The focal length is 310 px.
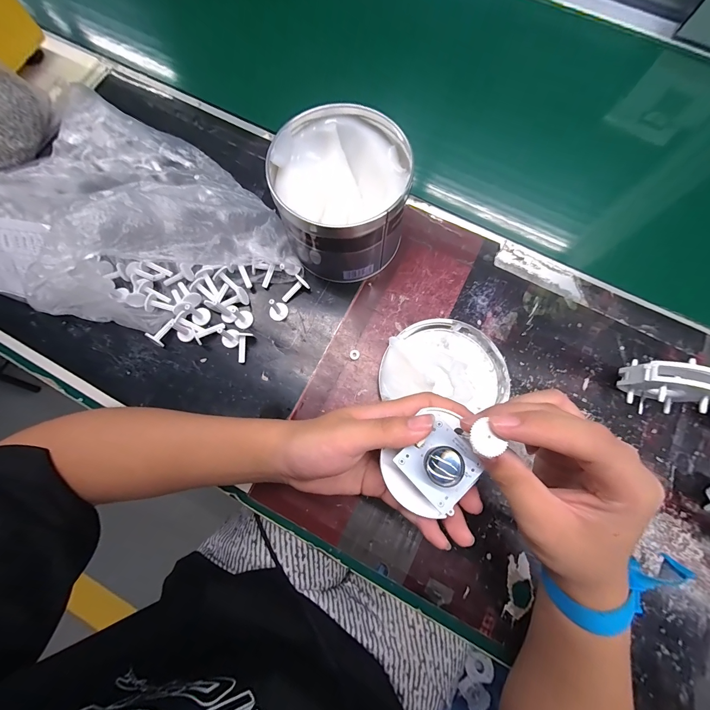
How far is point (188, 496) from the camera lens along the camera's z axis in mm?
530

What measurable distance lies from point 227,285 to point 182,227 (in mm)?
69

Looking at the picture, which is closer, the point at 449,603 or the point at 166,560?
the point at 449,603

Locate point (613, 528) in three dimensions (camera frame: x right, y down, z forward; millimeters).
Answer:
(138, 93, 167)

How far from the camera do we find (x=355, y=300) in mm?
349

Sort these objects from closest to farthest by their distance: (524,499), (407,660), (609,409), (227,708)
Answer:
(524,499) < (227,708) < (609,409) < (407,660)

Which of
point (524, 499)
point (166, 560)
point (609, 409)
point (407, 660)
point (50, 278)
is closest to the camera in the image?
point (524, 499)

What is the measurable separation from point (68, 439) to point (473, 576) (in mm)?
376

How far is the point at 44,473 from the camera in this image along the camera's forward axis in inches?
9.70

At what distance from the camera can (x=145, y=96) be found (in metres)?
0.415

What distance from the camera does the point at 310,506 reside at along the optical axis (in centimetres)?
30.3

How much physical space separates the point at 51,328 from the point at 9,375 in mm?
994

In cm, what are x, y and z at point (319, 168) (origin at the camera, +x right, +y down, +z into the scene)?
(-3.5, -18.5, 31.0)

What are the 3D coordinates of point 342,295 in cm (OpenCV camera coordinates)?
(-1.4, -6.7, 35.1)

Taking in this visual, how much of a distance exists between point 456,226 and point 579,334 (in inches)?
7.18

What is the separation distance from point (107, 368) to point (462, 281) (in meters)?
0.396

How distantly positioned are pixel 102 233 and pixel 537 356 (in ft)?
1.419

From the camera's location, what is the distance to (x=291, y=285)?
1.150ft

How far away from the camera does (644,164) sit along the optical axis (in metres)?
0.692

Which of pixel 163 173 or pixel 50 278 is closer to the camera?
pixel 50 278

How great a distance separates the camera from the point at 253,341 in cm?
34.0

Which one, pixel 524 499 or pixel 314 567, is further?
pixel 314 567

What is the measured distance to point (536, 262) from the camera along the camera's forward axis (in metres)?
0.357
